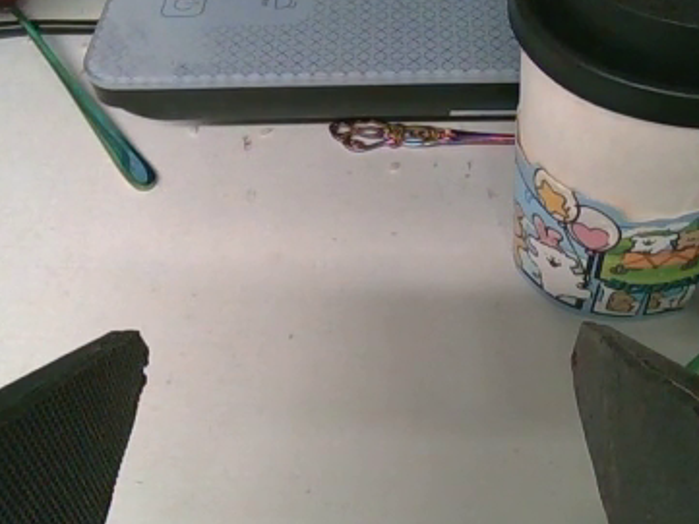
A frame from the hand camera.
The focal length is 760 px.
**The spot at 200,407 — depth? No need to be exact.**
25 cm

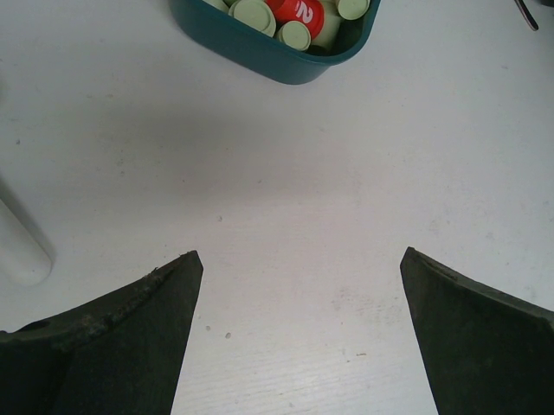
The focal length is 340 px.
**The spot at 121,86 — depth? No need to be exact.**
26 cm

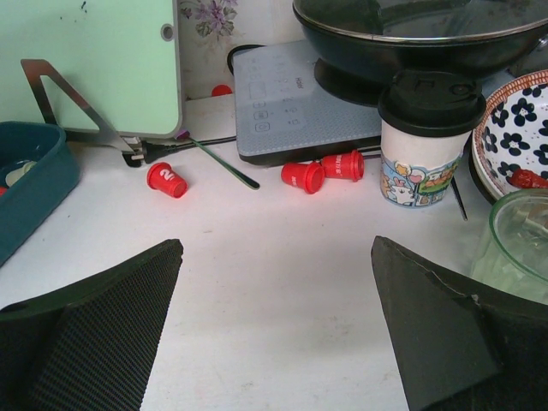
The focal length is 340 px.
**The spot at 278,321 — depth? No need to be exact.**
29 cm

